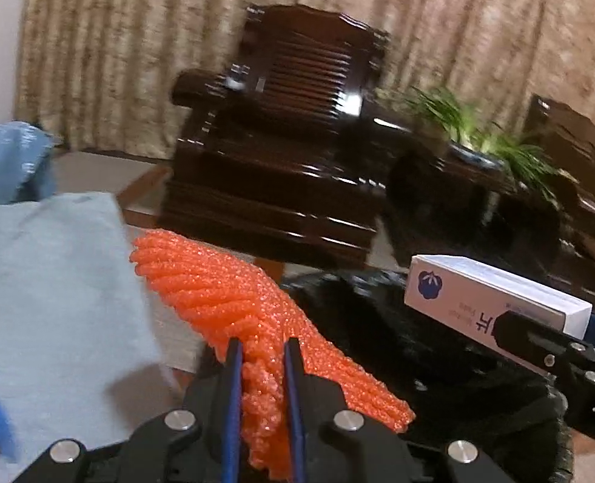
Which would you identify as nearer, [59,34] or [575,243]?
[575,243]

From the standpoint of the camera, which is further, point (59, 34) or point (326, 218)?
point (59, 34)

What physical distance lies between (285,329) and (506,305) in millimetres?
106

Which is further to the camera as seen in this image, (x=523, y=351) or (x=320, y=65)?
(x=320, y=65)

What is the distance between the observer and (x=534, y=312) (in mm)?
144

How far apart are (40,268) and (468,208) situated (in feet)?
6.834

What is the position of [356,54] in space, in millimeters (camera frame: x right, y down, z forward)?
(298, -900, 1630)

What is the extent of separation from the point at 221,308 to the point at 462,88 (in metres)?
2.037

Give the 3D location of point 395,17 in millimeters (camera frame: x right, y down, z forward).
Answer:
(530, -1162, 1646)

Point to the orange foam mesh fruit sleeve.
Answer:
(236, 299)

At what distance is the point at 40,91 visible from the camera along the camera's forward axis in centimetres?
185.7

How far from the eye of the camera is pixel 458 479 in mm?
54

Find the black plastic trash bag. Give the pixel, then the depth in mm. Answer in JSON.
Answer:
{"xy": [430, 347], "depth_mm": 401}

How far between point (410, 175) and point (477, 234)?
0.530 metres

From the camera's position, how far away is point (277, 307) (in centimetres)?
14.6

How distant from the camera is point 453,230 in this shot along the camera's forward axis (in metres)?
1.765

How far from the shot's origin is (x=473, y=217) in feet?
6.517

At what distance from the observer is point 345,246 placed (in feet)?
4.386

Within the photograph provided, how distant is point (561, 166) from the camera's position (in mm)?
1596
